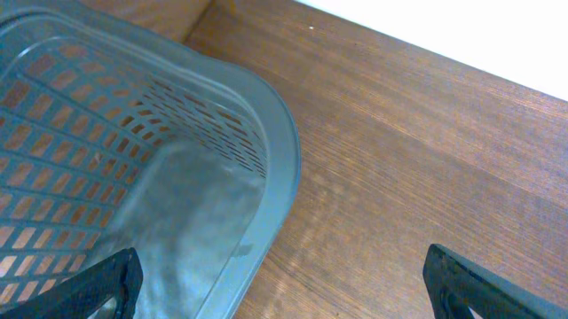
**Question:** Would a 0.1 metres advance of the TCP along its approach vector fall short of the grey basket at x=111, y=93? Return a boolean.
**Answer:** true

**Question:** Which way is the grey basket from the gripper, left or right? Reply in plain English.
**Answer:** Looks like left.

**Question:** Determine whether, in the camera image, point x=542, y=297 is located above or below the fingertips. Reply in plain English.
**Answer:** In the camera image, point x=542, y=297 is below the fingertips.

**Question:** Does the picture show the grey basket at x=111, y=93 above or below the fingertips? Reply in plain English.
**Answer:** In the picture, the grey basket at x=111, y=93 is above the fingertips.

